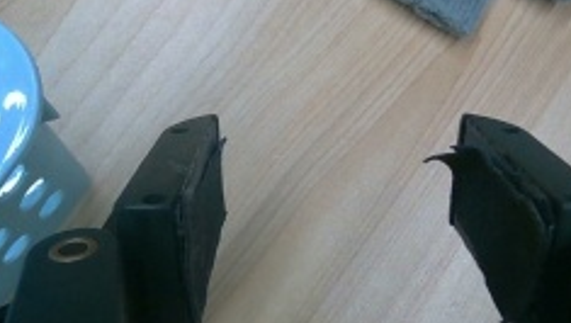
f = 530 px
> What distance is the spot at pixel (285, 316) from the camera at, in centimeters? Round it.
~17 cm
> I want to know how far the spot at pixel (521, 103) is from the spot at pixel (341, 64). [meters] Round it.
~0.07 m
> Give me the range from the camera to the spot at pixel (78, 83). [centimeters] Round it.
~18 cm
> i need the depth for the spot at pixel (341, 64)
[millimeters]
~195 mm
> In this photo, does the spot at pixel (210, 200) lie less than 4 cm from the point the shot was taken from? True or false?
false
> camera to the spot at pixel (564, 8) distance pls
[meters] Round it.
~0.21 m
